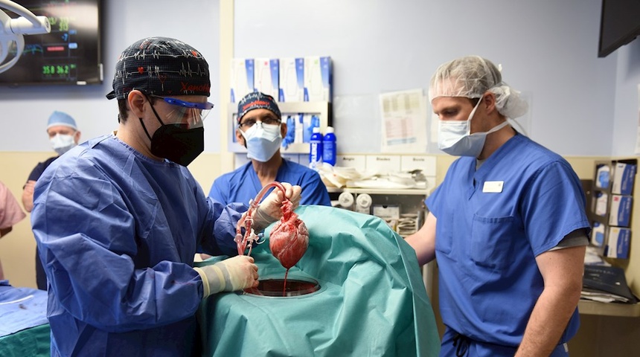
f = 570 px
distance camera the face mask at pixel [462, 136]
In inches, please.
About 58.6 inches.

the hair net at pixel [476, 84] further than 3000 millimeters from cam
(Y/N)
N.

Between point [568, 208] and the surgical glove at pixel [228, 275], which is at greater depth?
Point [568, 208].

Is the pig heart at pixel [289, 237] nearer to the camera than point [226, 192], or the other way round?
The pig heart at pixel [289, 237].

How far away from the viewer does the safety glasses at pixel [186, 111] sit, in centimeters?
About 115.5 centimeters.

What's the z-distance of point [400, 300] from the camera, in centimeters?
About 106.2 centimeters.

